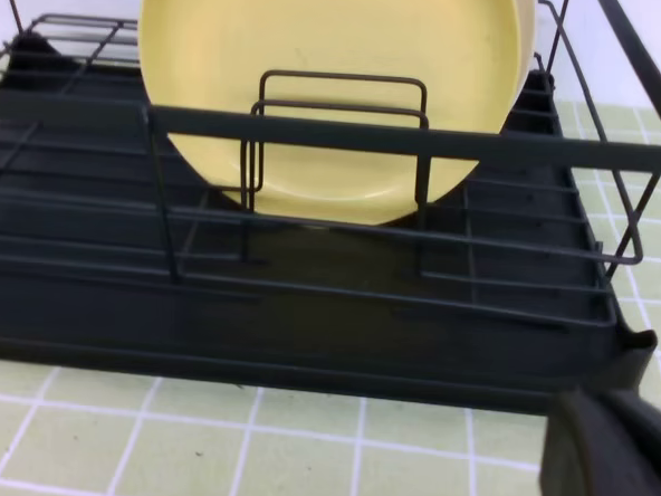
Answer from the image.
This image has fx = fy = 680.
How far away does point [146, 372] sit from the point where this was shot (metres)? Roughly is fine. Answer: 0.31
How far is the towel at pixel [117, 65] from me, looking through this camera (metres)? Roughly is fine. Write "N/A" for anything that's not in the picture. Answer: N/A
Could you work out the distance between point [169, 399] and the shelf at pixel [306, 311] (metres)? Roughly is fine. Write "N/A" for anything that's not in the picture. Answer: 0.08
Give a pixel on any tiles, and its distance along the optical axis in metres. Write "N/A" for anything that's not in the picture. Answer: [140, 446], 0.28 metres
